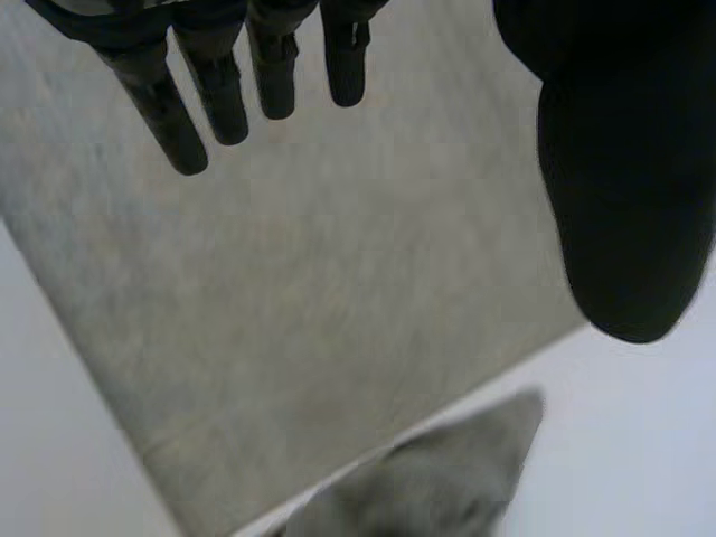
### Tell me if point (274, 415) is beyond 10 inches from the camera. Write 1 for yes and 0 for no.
1

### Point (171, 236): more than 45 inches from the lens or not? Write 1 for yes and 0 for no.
0

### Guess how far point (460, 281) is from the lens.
22.4 inches, roughly.

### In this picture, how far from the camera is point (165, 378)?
Roughly 20.0 inches.

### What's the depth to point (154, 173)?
I'd say 19.9 inches.

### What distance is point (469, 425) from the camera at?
About 17.8 inches from the camera.

